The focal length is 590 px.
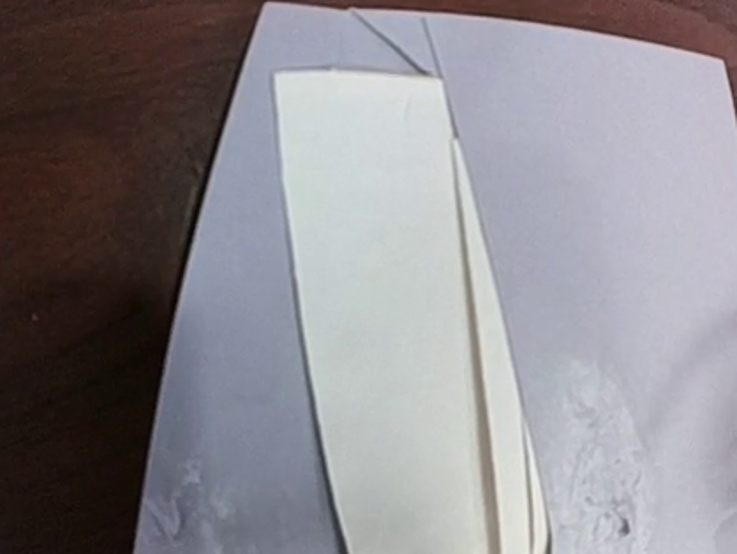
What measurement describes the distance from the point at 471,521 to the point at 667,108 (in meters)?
0.110

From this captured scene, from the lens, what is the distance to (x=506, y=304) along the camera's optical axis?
0.381ft

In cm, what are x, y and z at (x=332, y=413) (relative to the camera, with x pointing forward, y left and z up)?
(10.4, 0.7, -2.4)

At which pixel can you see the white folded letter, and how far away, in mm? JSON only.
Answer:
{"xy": [395, 380], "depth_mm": 108}

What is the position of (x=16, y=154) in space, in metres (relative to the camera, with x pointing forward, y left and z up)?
(0.092, 0.062, 0.022)

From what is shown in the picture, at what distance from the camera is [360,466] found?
10.4cm

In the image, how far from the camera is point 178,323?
0.099 metres

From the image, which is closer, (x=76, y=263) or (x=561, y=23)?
(x=76, y=263)

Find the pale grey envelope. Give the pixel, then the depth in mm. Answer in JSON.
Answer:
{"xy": [625, 239], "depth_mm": 126}

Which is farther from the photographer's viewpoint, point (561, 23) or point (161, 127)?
point (561, 23)

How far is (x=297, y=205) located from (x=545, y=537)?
0.086 metres

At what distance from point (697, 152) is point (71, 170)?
0.471 feet

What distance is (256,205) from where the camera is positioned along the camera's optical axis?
0.339 ft

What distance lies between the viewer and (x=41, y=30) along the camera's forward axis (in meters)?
0.093

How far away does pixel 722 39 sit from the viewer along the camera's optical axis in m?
0.144

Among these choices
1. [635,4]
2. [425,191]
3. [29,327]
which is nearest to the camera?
[29,327]

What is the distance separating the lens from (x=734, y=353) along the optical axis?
0.449ft

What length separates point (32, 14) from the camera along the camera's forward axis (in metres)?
0.093
